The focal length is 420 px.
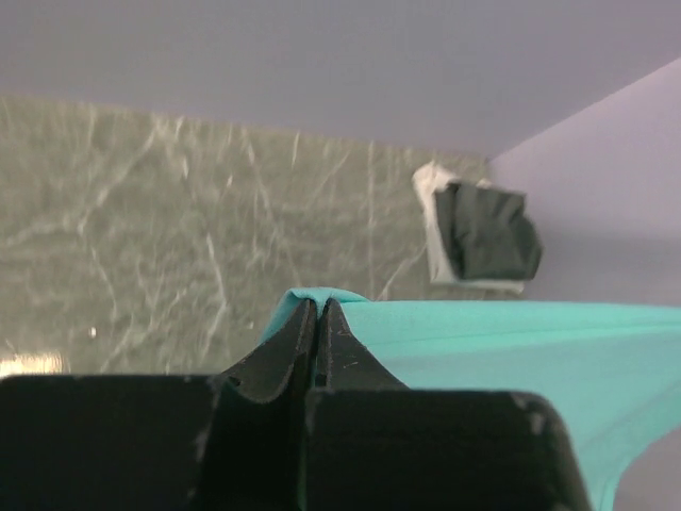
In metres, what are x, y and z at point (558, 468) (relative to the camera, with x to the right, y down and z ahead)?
(0.016, 0.015, 0.030)

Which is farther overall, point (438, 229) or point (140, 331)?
point (438, 229)

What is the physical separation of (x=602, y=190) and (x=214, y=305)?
713 millimetres

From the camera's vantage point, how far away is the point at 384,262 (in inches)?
27.00

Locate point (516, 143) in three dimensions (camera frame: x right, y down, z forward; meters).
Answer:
(0.381, -0.247, 0.889)

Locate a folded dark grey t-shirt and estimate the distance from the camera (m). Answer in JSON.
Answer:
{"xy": [490, 235], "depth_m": 0.772}

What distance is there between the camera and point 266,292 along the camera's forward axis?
21.96 inches

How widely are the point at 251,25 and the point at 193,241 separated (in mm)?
256

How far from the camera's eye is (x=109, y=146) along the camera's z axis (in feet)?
1.622

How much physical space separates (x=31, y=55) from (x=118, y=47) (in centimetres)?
8.5

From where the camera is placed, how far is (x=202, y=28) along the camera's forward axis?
1.396 ft

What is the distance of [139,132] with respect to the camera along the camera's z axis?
1.703 ft

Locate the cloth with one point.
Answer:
[511, 352]

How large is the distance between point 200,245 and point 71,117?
0.206 m

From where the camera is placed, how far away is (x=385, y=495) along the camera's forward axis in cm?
2.9

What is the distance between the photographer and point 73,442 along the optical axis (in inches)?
1.21

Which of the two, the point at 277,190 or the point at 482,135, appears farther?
the point at 482,135

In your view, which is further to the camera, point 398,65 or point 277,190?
point 277,190

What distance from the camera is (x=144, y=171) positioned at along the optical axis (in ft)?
1.672
